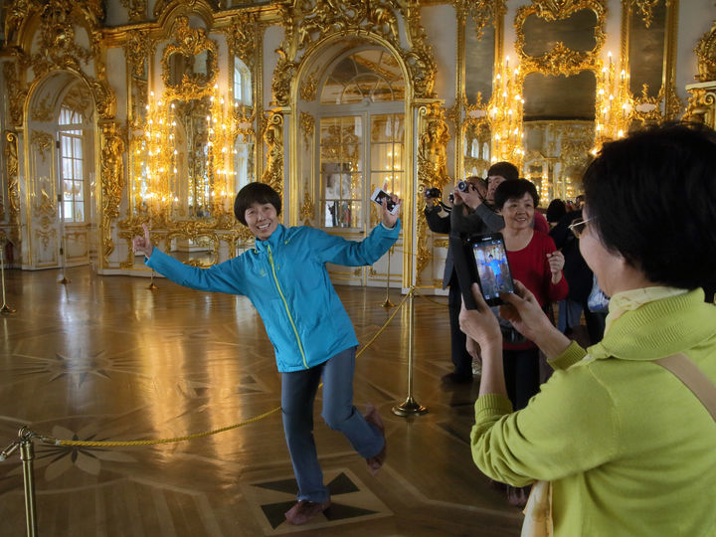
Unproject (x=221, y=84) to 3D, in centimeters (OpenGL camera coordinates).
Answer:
(-250, 337, -1150)

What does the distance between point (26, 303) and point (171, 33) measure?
18.7ft

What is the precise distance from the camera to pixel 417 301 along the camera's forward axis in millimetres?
9470

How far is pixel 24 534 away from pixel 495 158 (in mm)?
8326

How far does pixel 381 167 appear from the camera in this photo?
10.9 m

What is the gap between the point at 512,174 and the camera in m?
4.16

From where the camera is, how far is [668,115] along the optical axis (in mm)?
8464

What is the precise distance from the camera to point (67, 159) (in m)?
14.2

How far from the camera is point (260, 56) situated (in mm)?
11198

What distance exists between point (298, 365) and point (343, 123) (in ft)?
28.9

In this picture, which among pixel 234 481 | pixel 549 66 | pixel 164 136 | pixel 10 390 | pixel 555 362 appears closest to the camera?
pixel 555 362

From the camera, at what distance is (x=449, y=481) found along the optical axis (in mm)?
3384

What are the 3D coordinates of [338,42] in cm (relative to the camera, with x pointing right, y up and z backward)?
(-32, 371, -1036)

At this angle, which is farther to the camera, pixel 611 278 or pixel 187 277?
pixel 187 277

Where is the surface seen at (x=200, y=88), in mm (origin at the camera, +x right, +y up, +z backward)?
(-2936, 3360, -11701)

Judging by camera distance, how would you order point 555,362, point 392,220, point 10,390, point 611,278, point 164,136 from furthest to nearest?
point 164,136
point 10,390
point 392,220
point 555,362
point 611,278

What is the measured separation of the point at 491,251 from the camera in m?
1.63

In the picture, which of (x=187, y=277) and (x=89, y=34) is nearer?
(x=187, y=277)

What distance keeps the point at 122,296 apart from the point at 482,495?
26.2 feet

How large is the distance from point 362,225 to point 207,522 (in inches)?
333

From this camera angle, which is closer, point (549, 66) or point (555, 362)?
point (555, 362)

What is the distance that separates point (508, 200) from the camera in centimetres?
331

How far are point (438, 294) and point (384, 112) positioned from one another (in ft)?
10.7
